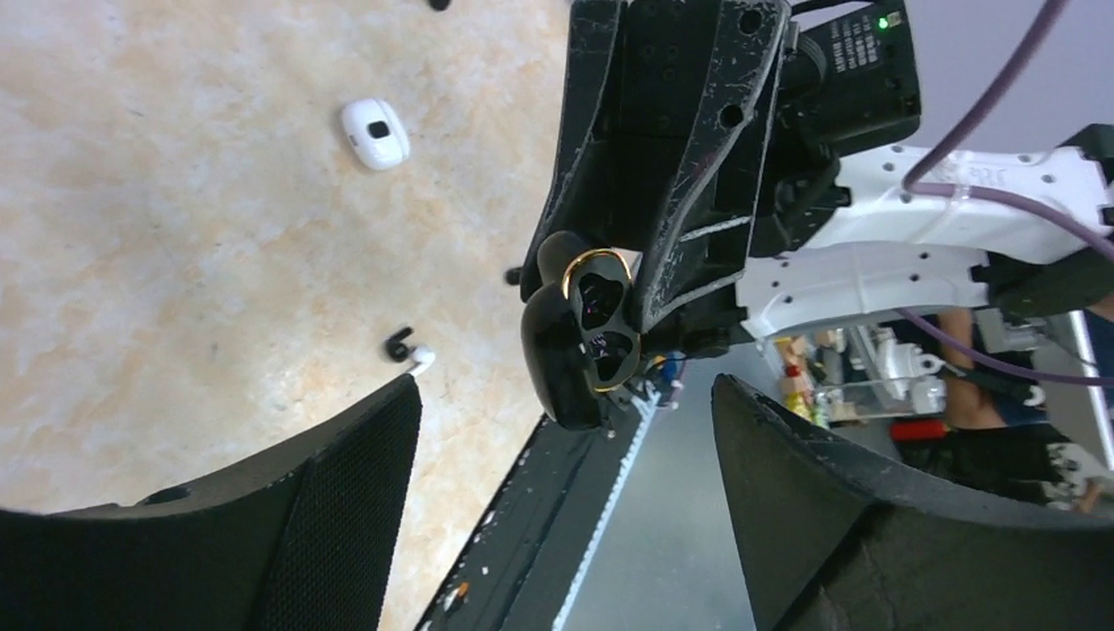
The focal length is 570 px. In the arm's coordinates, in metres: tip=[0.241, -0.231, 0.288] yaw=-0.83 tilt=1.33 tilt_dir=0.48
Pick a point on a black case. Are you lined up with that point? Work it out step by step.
Black case: pixel (579, 329)
Spot straight below the gripper: (221, 458)
Gap right in the picture ≈ 0.008 m
Gap up in the picture ≈ 0.019 m
Picture right, in the arm's axes = (cos(yaw), sin(yaw)) = (cos(-0.83), sin(-0.83)) = (0.675, -0.738)
Picture up, in the arm's axes = (-sin(yaw), cos(yaw)) = (0.738, 0.675)
Move = gap right * picture right + gap up * picture up = 0.008 * (0.675, -0.738) + 0.019 * (0.738, 0.675) = (0.019, 0.007) m
Target = tip + move = (0.241, -0.231) + (0.019, 0.007) = (0.260, -0.224) m
Distance to move = sqrt(0.019^2 + 0.007^2) = 0.02025 m
Lined up (within 0.02 m)? 0.02025 >= 0.02, so no
